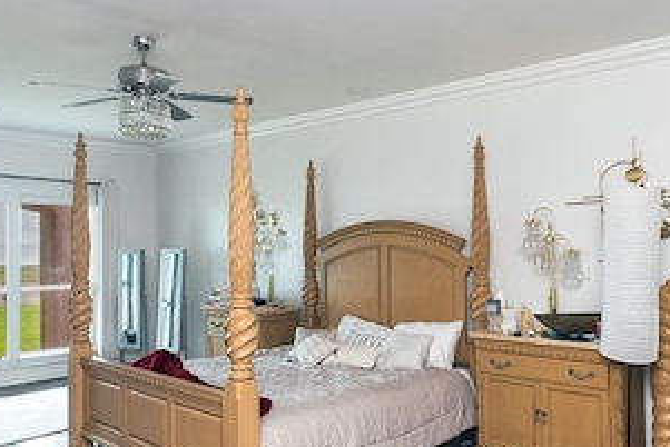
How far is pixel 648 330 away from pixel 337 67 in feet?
8.85

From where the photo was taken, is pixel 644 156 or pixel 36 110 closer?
pixel 644 156

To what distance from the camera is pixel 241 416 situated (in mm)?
3426

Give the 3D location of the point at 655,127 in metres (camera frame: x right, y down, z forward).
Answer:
(2.10, -0.62, 4.43)

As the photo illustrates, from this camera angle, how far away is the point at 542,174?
16.2ft

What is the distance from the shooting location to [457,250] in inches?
208

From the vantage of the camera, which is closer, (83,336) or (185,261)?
(83,336)

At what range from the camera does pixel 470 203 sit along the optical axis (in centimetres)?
535

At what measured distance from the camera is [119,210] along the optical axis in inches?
324

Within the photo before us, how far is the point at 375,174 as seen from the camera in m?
6.04

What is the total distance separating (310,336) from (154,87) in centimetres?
246

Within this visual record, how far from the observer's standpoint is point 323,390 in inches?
168

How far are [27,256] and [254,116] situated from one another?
322cm

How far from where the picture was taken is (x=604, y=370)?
4.10 m

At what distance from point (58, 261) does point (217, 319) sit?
103 inches

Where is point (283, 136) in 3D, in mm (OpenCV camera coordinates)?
(-528, -884, 6875)

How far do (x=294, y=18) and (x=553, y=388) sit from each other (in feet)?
9.21

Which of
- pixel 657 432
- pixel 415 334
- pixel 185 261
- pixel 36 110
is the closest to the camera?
pixel 657 432

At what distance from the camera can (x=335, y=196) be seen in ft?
20.9

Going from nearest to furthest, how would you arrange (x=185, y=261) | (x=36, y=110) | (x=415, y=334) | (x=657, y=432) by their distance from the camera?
(x=657, y=432) < (x=415, y=334) < (x=36, y=110) < (x=185, y=261)

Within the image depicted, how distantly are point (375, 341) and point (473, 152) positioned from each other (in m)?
1.68

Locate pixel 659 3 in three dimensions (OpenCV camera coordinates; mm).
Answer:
(1759, -1189, 3681)

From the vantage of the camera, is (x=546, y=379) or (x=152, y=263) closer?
(x=546, y=379)
